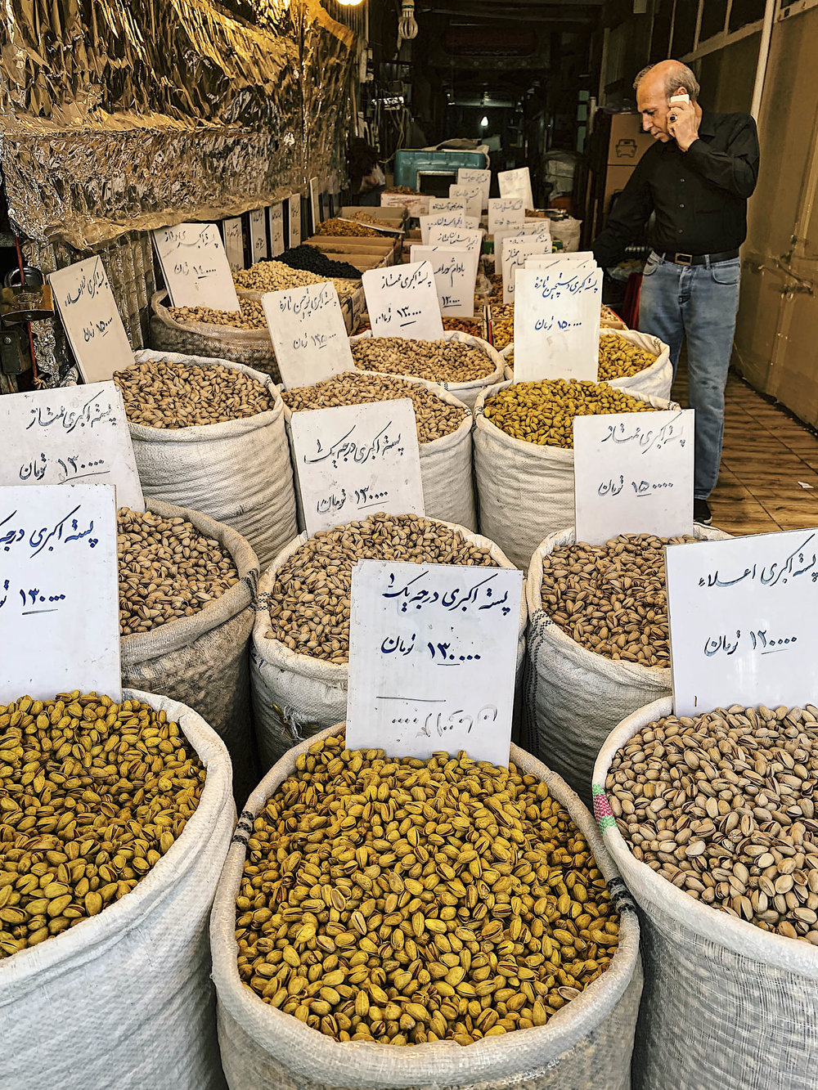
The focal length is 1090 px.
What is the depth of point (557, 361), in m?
3.133
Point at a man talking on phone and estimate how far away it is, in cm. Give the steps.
Location: (690, 241)
Edge pixels: (677, 61), (707, 522)
Apparent size = √((707 − 677)² + (522 − 61)²) = 462 px
True size ≈ 163.4 cm
Depth = focal length × true size / apparent size = 1090 × 163.4 / 462 = 385.5 cm
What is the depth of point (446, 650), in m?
2.006
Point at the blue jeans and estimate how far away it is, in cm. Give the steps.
Location: (707, 343)
Edge pixels: (685, 266), (707, 497)
Apparent size = √((707 − 685)² + (497 − 266)²) = 232 px
True size ≈ 84.2 cm
Depth = focal length × true size / apparent size = 1090 × 84.2 / 232 = 395.6 cm
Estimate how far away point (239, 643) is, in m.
2.254
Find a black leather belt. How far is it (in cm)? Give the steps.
Location: (698, 257)
Edge pixels: (659, 256), (738, 255)
Apparent size = √((738 − 659)² + (256 − 255)²) = 79 px
True size ≈ 27.8 cm
Depth = focal length × true size / apparent size = 1090 × 27.8 / 79 = 383.6 cm
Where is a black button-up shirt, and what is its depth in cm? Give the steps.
Location: (689, 193)
Edge pixels: (599, 262), (756, 138)
Apparent size = √((756 − 599)² + (262 − 138)²) = 200 px
True size ≈ 70.1 cm
Depth = focal length × true size / apparent size = 1090 × 70.1 / 200 = 382.0 cm
